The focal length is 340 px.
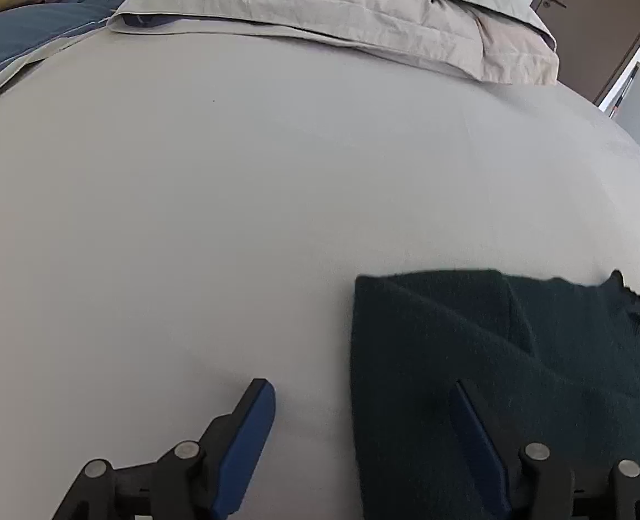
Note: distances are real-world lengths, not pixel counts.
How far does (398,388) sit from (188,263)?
0.118 m

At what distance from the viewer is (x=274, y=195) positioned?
204 mm

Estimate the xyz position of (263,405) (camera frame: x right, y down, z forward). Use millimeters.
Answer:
(-20, 49, 106)

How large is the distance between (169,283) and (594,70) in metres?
3.024

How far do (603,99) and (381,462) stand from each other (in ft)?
10.047

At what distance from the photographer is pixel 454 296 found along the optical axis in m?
0.165

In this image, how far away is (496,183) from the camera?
0.885ft

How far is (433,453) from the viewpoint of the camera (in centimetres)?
11.4

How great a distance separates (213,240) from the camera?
175 millimetres

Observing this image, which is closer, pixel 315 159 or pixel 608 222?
pixel 315 159

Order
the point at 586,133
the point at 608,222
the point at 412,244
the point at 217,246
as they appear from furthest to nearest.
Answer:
the point at 586,133 → the point at 608,222 → the point at 412,244 → the point at 217,246

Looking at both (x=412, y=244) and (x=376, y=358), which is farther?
(x=412, y=244)

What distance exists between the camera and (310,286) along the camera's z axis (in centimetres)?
16.8

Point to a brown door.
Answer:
[614, 0]

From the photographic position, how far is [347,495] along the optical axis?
0.361 ft

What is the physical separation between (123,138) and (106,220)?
87 mm

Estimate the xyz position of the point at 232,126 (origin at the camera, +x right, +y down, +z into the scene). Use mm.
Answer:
(-69, -104, 242)

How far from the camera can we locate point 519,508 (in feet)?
0.162

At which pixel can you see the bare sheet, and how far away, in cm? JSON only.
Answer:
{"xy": [194, 215], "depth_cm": 18.3}
